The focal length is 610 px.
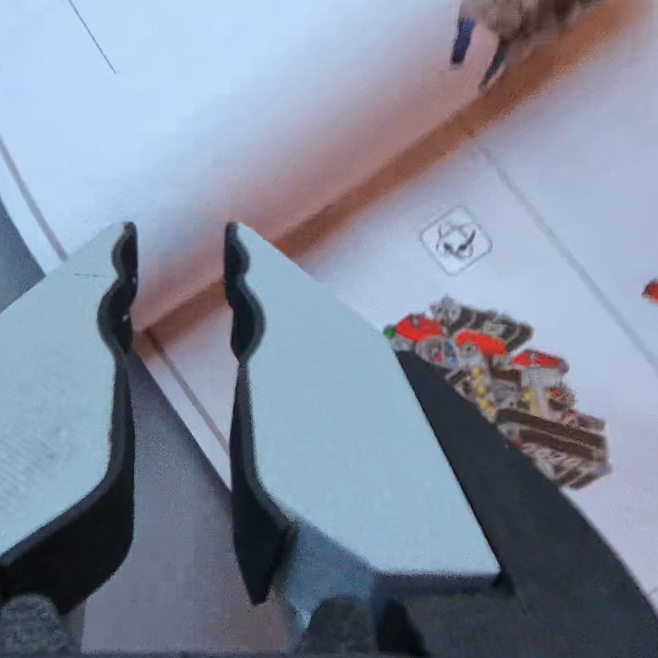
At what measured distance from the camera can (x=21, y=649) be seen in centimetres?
5.3

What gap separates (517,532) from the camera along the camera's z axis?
0.077m

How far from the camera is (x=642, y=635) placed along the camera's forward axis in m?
0.070

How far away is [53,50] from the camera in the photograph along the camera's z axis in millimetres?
164

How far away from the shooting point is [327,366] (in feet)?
0.311

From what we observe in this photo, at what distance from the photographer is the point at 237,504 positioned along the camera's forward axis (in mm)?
80

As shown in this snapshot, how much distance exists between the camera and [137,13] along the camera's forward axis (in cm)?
16.4

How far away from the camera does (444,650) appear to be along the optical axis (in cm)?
6.4
